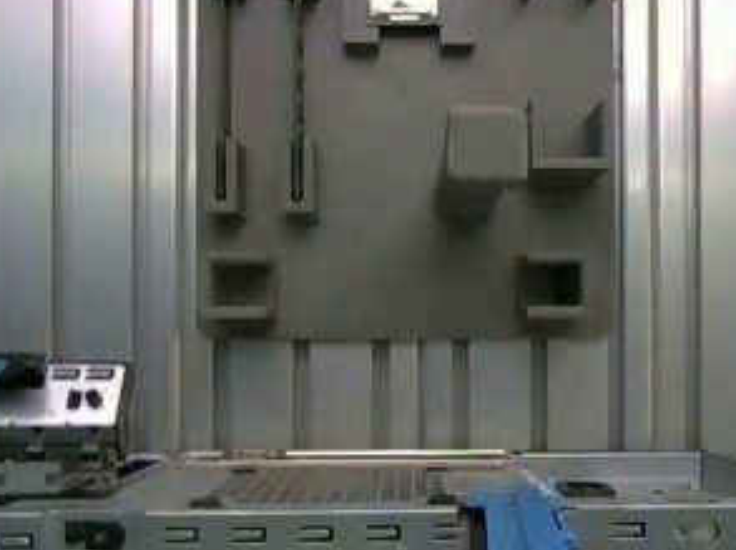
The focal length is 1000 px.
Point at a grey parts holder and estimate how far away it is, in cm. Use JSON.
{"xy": [408, 126], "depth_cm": 49.3}
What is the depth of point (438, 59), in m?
0.493
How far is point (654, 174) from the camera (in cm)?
51.2
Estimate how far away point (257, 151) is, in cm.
48.9
